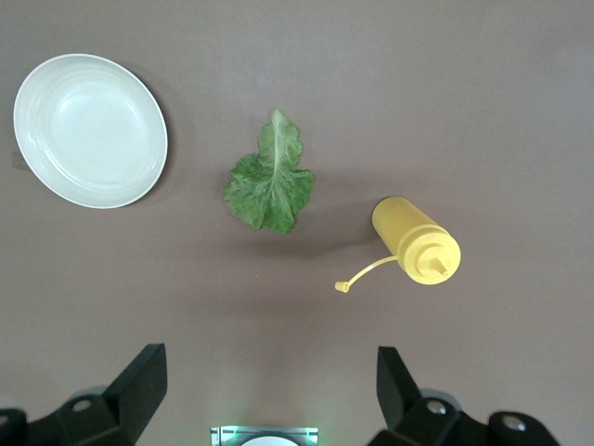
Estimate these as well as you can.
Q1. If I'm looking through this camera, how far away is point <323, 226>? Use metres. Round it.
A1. 0.54

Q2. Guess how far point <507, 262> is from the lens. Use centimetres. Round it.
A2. 57

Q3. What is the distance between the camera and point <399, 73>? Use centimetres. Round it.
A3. 48

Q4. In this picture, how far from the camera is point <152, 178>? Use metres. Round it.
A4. 0.50

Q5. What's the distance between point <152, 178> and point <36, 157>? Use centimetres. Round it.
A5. 16

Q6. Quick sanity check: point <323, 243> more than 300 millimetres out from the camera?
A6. Yes

